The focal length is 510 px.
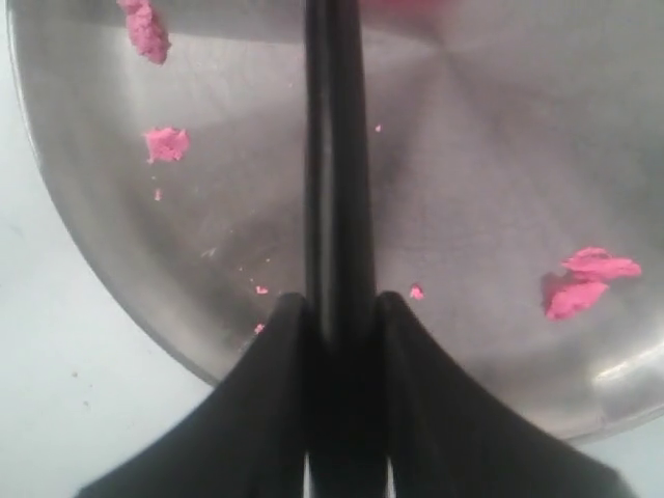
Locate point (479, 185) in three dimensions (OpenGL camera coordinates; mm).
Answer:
(48, 13, -163)

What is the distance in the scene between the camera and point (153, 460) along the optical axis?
0.06 m

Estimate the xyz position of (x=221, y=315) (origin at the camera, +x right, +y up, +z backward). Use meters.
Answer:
(-0.037, -0.030, -0.175)

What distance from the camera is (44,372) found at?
0.19 meters

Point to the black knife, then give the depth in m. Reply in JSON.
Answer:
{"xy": [332, 156], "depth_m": 0.108}

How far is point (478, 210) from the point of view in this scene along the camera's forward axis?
0.540 ft

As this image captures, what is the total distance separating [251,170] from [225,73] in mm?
32

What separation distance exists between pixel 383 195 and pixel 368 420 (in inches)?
3.15

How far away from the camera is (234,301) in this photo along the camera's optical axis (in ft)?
0.57

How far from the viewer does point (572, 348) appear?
0.17 meters

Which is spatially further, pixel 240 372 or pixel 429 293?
pixel 429 293

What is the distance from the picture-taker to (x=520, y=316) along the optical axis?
0.556 feet

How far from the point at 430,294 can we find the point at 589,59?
0.283 ft

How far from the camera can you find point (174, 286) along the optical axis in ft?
0.57

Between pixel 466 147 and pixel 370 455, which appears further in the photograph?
pixel 466 147

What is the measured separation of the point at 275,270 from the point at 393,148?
2.22 inches

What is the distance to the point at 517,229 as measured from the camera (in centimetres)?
16.5

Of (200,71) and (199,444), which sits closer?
(199,444)
